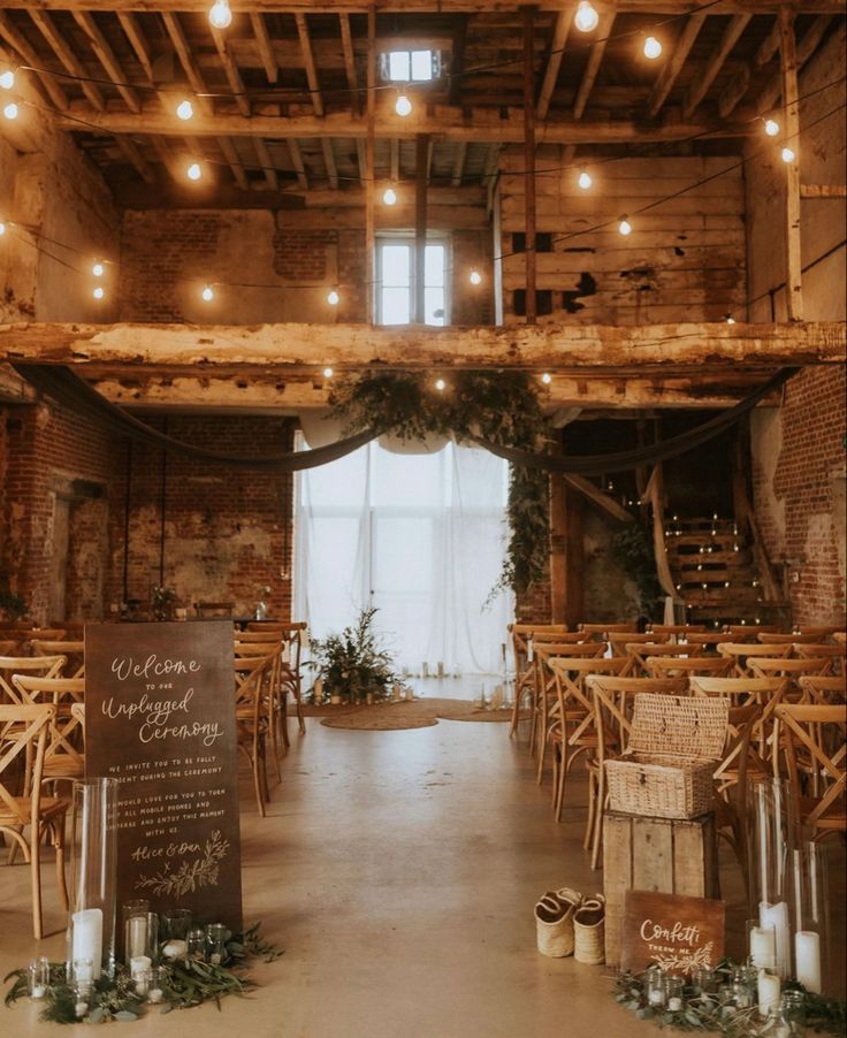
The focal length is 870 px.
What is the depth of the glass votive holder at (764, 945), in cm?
282.8
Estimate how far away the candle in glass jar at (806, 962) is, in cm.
283.0
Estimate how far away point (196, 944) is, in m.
3.11
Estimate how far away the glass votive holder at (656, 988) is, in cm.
277.9
